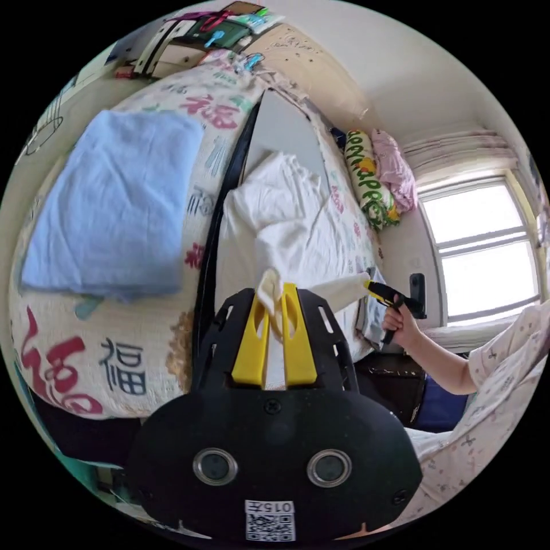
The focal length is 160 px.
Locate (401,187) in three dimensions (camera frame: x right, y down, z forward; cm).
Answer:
(117.8, -89.7, 114.0)

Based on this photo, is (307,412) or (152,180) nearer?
(307,412)

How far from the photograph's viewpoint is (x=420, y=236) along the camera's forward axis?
141.7 cm

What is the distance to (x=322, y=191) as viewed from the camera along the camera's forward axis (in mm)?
704

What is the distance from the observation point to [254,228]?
0.382 meters

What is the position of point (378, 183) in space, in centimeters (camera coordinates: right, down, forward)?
(95.1, -93.1, 120.6)

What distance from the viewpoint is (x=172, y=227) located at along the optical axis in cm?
22.9

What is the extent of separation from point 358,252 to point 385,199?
797 millimetres

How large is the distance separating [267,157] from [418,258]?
189.0 cm

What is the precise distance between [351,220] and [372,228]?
0.829 meters

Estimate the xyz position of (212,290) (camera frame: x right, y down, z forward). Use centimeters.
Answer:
(-13.8, 2.1, 31.8)

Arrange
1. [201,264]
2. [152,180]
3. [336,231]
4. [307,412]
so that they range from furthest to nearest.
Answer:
[336,231]
[201,264]
[152,180]
[307,412]

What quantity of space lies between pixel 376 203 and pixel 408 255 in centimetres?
74.6

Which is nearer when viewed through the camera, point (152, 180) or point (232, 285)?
point (152, 180)

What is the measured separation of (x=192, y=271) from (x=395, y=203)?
1977 mm

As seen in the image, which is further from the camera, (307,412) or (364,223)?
(364,223)

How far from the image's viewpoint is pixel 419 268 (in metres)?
1.406

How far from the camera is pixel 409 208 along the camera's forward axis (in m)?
1.393

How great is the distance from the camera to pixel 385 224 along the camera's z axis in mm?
1636

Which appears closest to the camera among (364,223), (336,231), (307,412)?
(307,412)

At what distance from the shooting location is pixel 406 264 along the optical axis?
5.009 feet

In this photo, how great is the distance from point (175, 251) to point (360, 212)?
161.2cm

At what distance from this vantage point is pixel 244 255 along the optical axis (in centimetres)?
36.9
